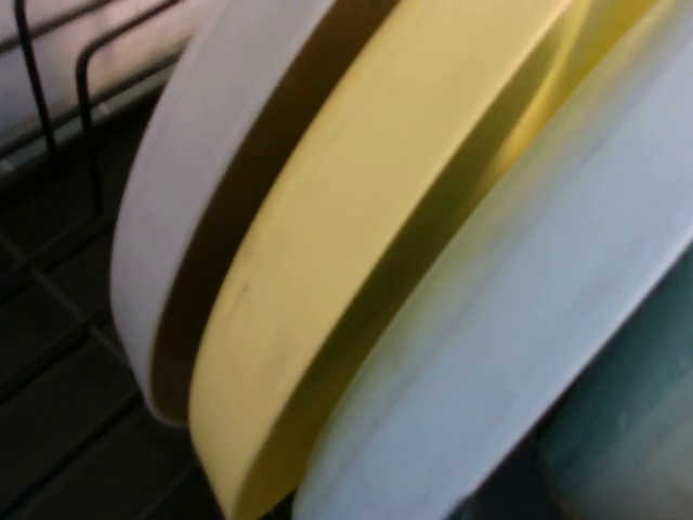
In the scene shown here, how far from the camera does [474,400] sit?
0.252 feet

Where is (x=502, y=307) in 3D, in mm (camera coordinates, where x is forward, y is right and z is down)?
(76, 18, 5)

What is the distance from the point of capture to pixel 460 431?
78mm

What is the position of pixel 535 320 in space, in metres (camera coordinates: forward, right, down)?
(0.074, 0.021, 0.006)

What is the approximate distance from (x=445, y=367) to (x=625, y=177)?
0.03 m

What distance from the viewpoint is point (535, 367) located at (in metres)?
0.07

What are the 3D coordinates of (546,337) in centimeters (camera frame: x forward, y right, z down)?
(7.3, 2.2, 0.8)

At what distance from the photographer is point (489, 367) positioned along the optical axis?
0.08m

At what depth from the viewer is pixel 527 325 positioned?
7.4cm

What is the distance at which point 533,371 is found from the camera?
7.4 cm

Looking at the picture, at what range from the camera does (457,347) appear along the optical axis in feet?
0.26

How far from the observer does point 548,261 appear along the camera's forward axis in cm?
7.3

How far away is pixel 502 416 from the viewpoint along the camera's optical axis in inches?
2.96
